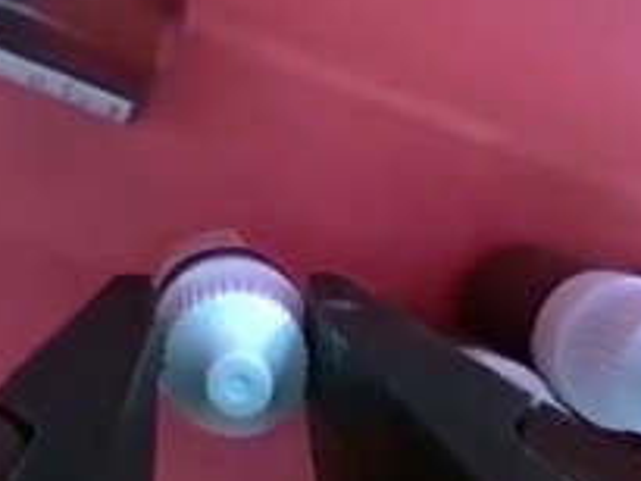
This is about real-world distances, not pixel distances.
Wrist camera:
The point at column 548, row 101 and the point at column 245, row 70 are two inches apart.
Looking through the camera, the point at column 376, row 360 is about three inches away.
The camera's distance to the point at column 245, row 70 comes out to six inches.
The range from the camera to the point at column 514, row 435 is three inches.
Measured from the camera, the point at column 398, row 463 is three inches away.
